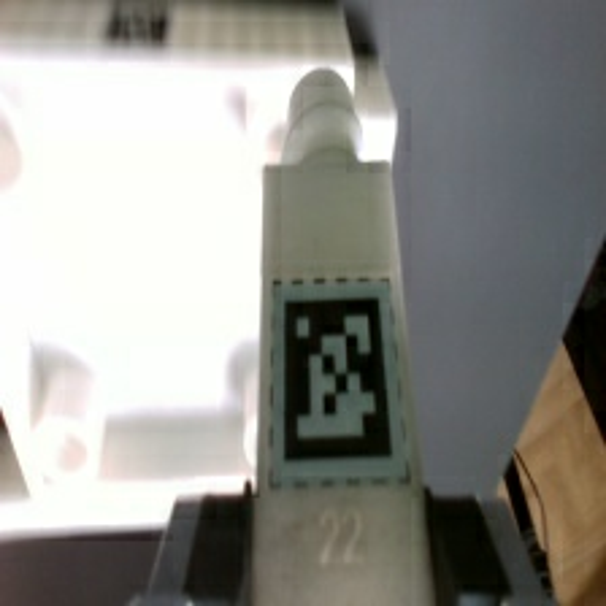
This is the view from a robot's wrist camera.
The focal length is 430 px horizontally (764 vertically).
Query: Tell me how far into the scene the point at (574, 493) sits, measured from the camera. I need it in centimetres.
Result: 162.9 cm.
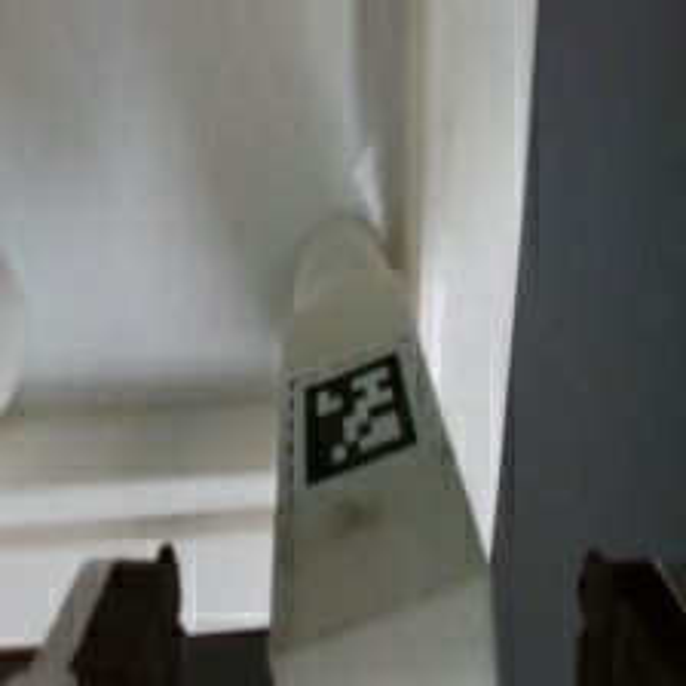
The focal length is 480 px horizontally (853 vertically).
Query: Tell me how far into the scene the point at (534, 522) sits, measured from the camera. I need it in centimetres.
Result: 18.9 cm.
